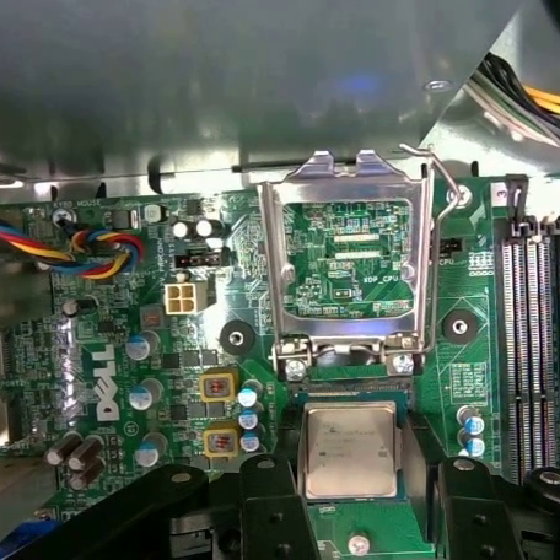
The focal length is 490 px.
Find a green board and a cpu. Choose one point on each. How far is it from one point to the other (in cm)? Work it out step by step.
Green board: pixel (484, 377), depth ≈ 16.5 cm
Cpu: pixel (349, 453), depth ≈ 15.9 cm
Offset across the image ≈ 5.2 cm
Depth offset = 16.5 - 15.9 = 0.6 cm
Straight-line distance = sqrt(offset across the image^2 + depth offset^2) = sqrt(5.2^2 + 0.6^2) = 5.2 cm
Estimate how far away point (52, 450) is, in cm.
15.7
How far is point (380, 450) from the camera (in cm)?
15.9
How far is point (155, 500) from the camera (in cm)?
9.3
